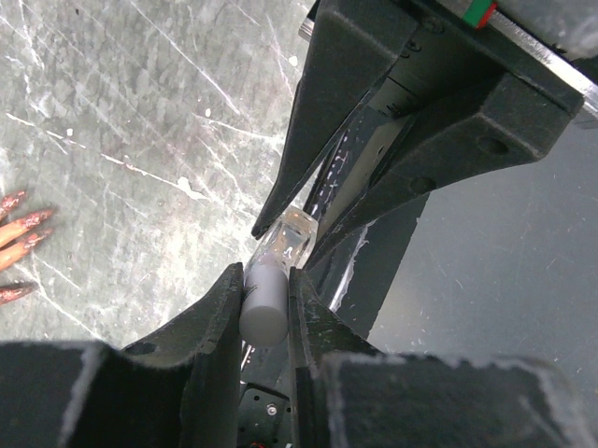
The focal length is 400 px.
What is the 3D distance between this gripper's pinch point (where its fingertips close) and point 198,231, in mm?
300

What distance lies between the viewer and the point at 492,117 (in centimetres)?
9.8

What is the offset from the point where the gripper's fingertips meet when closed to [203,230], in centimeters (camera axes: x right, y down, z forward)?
(-9.3, -1.2, 28.4)

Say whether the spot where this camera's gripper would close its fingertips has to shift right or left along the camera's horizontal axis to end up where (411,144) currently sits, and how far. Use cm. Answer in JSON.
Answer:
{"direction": "right", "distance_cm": 4.6}

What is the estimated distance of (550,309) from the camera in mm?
497

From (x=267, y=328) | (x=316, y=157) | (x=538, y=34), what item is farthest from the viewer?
(x=316, y=157)

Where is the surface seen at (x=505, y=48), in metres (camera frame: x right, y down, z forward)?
(0.048, -0.041, 0.094)

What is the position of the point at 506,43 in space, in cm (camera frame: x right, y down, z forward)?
(4.8, -4.2, 9.5)

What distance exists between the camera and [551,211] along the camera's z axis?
485 mm

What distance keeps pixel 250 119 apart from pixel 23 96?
0.230 meters

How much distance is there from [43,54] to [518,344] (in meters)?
0.621

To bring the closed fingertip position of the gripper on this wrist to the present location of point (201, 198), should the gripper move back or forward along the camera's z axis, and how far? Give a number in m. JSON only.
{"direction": "forward", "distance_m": 0.281}

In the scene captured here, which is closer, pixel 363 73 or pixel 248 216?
pixel 363 73

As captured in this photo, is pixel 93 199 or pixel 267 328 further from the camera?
pixel 93 199

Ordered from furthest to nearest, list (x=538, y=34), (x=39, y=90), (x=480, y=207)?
(x=480, y=207) → (x=39, y=90) → (x=538, y=34)

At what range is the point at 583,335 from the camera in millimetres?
507

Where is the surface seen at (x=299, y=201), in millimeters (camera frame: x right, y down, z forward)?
(0, -25, 446)

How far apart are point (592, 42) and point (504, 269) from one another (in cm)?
44.1

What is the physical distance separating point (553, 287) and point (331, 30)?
0.513 metres

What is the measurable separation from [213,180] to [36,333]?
0.250 metres

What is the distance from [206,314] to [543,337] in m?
0.531

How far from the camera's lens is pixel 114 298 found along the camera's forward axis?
0.426 m

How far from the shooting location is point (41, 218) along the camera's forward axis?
15.55 inches

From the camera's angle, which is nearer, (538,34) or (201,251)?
(538,34)

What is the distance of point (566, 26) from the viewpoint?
9.0 cm

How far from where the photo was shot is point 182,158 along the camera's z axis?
42.3 centimetres

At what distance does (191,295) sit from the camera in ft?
1.436
